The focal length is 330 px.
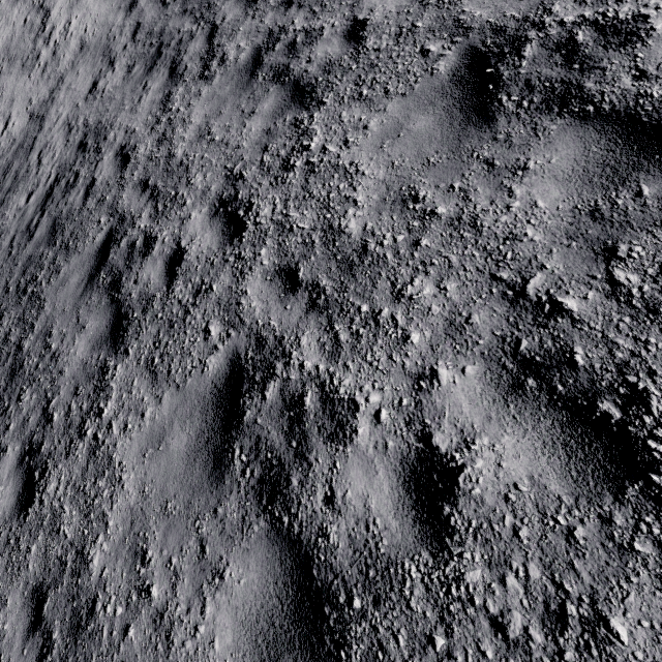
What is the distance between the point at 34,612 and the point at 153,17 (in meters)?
12.6

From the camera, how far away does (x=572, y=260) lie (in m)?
2.35

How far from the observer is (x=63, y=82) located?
10.2 metres

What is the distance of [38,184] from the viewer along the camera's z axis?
8289 mm

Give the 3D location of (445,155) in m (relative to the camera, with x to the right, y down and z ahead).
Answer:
(1.10, -1.69, 3.19)

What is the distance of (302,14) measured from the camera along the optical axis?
5527mm

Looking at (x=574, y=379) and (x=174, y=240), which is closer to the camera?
(x=574, y=379)

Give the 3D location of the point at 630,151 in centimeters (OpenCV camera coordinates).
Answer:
(222, -133, 246)

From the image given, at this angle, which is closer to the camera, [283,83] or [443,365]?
[443,365]

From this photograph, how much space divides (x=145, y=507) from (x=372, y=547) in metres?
2.28

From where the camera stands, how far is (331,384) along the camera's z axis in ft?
9.21

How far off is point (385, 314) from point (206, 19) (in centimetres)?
872

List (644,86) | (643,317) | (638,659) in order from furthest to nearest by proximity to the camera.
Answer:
1. (644,86)
2. (643,317)
3. (638,659)

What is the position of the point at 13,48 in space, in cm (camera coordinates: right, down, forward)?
(-1180, -1053, 1232)

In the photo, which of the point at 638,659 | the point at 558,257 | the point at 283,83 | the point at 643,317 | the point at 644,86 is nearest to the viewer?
the point at 638,659

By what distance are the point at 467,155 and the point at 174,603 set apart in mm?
4618

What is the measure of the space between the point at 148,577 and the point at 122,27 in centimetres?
1352

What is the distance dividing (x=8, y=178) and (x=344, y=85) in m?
10.7

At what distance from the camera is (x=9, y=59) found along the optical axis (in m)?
12.2

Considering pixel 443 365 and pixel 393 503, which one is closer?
pixel 393 503

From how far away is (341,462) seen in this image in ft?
8.26

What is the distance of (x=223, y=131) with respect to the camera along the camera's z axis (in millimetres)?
5246

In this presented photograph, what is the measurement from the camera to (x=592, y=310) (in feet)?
7.14
